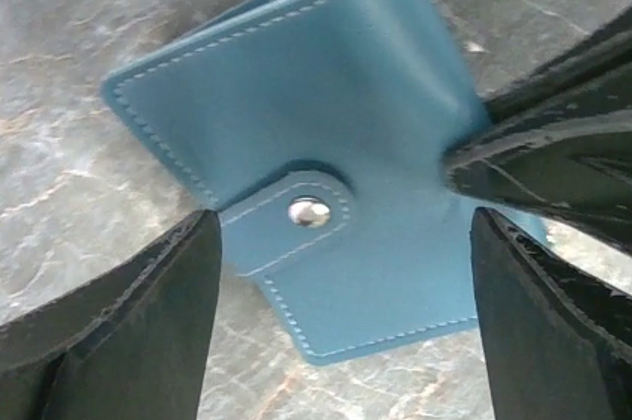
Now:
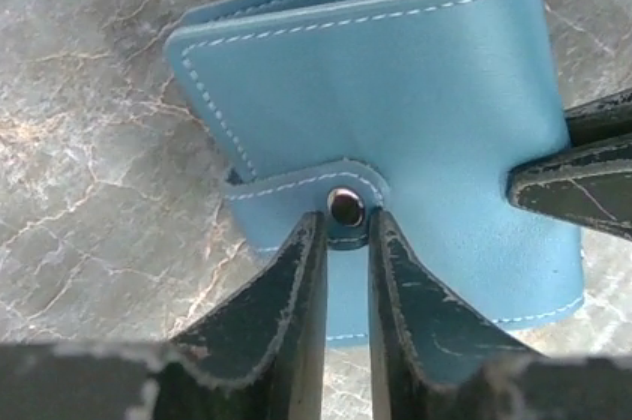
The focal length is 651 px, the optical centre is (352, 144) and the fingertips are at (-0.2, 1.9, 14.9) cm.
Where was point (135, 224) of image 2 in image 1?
[102, 212]
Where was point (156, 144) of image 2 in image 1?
[117, 138]
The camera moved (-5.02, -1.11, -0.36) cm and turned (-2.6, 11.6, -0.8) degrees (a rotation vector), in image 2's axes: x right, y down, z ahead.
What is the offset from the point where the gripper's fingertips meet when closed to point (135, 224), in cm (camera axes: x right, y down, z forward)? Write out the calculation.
Match in image 1: (102, 212)
Lens distortion: small
With the camera's turn undone = (102, 212) rotated by (2.6, -11.6, 0.8) degrees = (-64, 183)
Parallax in x = -64 − 135 = -199 px
Pixels from centre = -64 − 352 = -416 px
Depth = (focal length × move right − pixels from centre × move ahead) / parallax = (651 × (-5.02) − (-416) × (-0.36)) / (-199) = (-3268.02 − 149.76) / (-199) = -3417.78 / (-199) = 17.2 cm
Right of the camera = (x − centre x) × depth / focal length = (135 − 352) × 17.2 / 651 = -5.7 cm
Down from the camera = (y − centre y) × depth / focal length = (224 − 144) × 17.2 / 651 = 2.1 cm
Offset = (right, down, depth) − fingertips = (-5.7, 2.1, 17.2) − (-0.2, 1.9, 14.9) = (-5.5, 0.2, 2.3) cm
Is that point where the fingertips would close? no
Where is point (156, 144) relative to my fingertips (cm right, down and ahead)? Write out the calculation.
Match in image 1: (117, 138)
Lens distortion: small
With the camera's turn undone = (117, 138) rotated by (2.6, -11.6, 0.8) degrees = (-46, 102)
Parallax in x = -46 − 156 = -202 px
Pixels from centre = -46 − 352 = -398 px
Depth = (focal length × move right − pixels from centre × move ahead) / parallax = (651 × (-5.02) − (-398) × (-0.36)) / (-202) = (-3268.02 − 143.28) / (-202) = -3411.3 / (-202) = 16.9 cm
Right of the camera = (x − centre x) × depth / focal length = (156 − 352) × 16.9 / 651 = -5.1 cm
Down from the camera = (y − centre y) × depth / focal length = (144 − 144) × 16.9 / 651 = 0.0 cm
Offset = (right, down, depth) − fingertips = (-5.1, 0.0, 16.9) − (-0.2, 1.9, 14.9) = (-4.9, -1.9, 2.0) cm
Is that point where the fingertips would close? no
